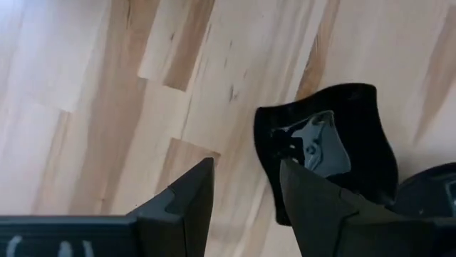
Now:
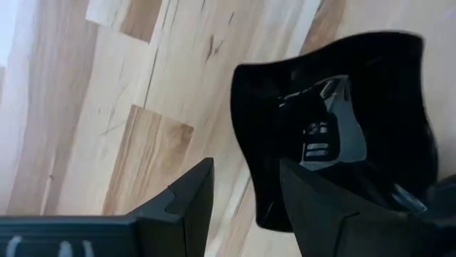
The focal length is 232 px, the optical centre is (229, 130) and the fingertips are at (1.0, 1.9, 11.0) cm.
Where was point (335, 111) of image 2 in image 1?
[325, 136]
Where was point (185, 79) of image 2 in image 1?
[213, 118]
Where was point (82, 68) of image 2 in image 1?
[133, 112]
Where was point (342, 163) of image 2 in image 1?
[333, 175]
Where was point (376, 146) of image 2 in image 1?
[356, 160]
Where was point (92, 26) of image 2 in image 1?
[142, 81]
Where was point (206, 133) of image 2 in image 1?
[230, 158]
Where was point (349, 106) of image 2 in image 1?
[334, 132]
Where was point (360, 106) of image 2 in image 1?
[342, 131]
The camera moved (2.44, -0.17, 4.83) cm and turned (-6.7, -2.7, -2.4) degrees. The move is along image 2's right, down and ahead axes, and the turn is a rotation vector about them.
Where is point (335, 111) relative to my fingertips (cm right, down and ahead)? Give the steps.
In image 1: (325, 136)
Lens distortion: small
Without the rotation = (325, 136) rotated by (6.7, 2.7, 2.4) degrees = (339, 113)
Disparity in x = 339 − 335 = 4 px, too small to triangulate
Estimated depth ≈ 13.4 cm
Right of the camera = (x − centre x) × depth / focal length = (335 − 229) × 13.4 / 232 = 6.1 cm
Down from the camera = (y − centre y) × depth / focal length = (111 − 130) × 13.4 / 232 = -1.1 cm
Offset = (right, down, depth) − fingertips = (6.1, -1.1, 13.4) − (1.0, 1.9, 11.0) = (5.1, -3.0, 2.4) cm
Would the fingertips close on that exact spot? no
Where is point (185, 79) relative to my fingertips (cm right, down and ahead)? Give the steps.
In image 1: (213, 118)
Lens distortion: small
Without the rotation = (213, 118) rotated by (6.7, 2.7, 2.4) degrees = (225, 90)
Disparity in x = 225 − 185 = 40 px
Pixels from centre = 225 − 229 = -4 px
Depth = (focal length × move right − pixels from centre × move ahead) / disparity = (232 × 2.44 − (-4) × 4.83) / 40 = (566.08 − (-19.32)) / 40 = 585.4 / 40 = 14.6 cm
Right of the camera = (x − centre x) × depth / focal length = (185 − 229) × 14.6 / 232 = -2.8 cm
Down from the camera = (y − centre y) × depth / focal length = (79 − 130) × 14.6 / 232 = -3.2 cm
Offset = (right, down, depth) − fingertips = (-2.8, -3.2, 14.6) − (1.0, 1.9, 11.0) = (-3.8, -5.1, 3.6) cm
Would the fingertips close on that exact spot? no
